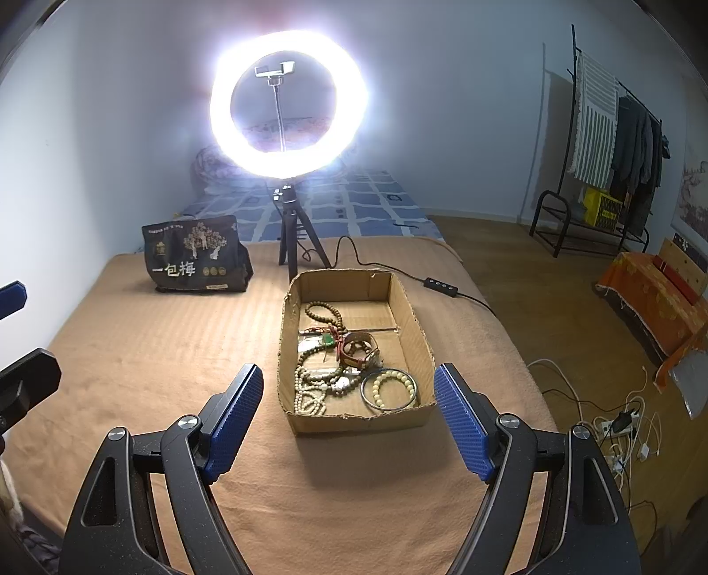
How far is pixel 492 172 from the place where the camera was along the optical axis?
63.40 inches

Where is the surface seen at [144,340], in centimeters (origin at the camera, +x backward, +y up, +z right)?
(-38.6, -8.4, -36.8)

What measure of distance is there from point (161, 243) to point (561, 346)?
1300 millimetres

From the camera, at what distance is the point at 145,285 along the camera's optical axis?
517mm

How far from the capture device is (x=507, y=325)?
3.034 feet

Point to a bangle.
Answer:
(390,389)

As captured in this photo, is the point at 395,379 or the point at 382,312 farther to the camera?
the point at 382,312

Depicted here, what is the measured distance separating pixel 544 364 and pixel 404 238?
66.2 centimetres

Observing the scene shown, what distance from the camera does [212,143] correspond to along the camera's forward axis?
3.337 ft

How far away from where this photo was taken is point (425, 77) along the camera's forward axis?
1227mm

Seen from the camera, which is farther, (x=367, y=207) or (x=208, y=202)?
(x=208, y=202)

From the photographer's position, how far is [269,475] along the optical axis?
0.242 m

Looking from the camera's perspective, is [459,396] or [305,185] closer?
[459,396]

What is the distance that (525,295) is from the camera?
107.6 cm

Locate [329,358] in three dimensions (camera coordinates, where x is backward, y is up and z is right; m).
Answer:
(-0.380, -0.091, -0.027)

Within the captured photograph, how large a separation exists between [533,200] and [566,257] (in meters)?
0.584

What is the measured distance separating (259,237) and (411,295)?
465mm

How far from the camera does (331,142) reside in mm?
377
